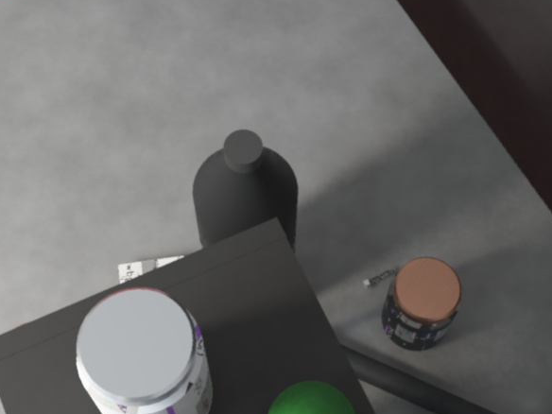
How far apart are the jar seen at [145, 363] and the point at [220, 271] in real space, point to point?
A: 4 in
B: 6 in
C: 2 in
D: 12 in
=> B
Pick the nearer of the jar seen at [145, 363] and the point at [416, 385].
A: the jar seen at [145, 363]
B: the point at [416, 385]
=> A
How long would a straight line from the point at [338, 402] to the point at [369, 376] be?
A: 15 in
B: 9 in
=> A
Quick one: depth of the point at [338, 402]?
A: 11 in
B: 25 in
C: 118 in
D: 54 in
=> B
how far the point at [474, 411] from the point at [426, 330]
A: 2 in
B: 4 in
C: 8 in
=> B
Compute the depth of the point at [474, 411] in camera coordinates.
A: 39 in
B: 77 in
=> A
Which is closer to where the photo was taken from, the point at [220, 271] or the point at [441, 324]?
A: the point at [441, 324]
B: the point at [220, 271]
=> B
